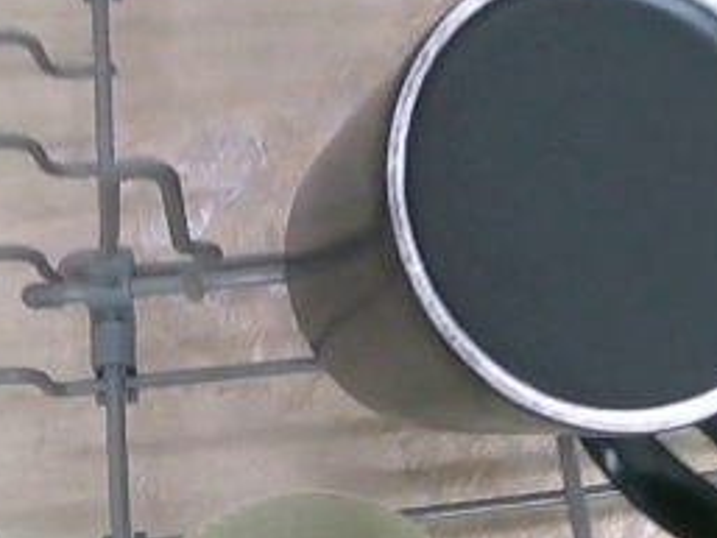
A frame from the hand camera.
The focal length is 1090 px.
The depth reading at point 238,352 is 12 inches.
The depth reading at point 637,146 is 7 inches.
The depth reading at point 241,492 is 12 inches.
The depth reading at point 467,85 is 7 inches.
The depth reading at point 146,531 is 11 inches.
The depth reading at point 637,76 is 7 inches.
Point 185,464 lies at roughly 12 inches from the camera.
